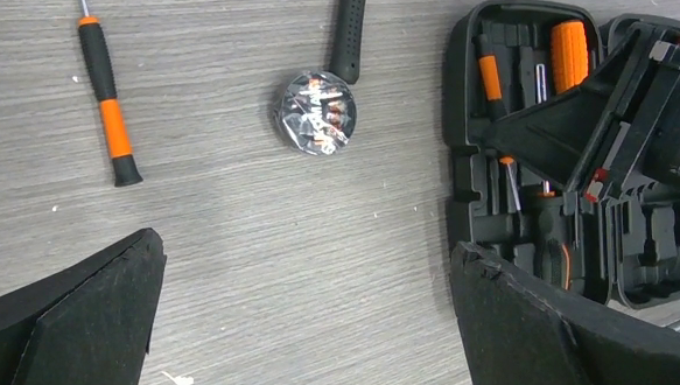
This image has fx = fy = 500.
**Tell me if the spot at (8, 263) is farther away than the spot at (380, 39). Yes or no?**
No

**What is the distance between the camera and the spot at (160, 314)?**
Roughly 29.6 centimeters

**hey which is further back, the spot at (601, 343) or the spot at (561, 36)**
The spot at (561, 36)

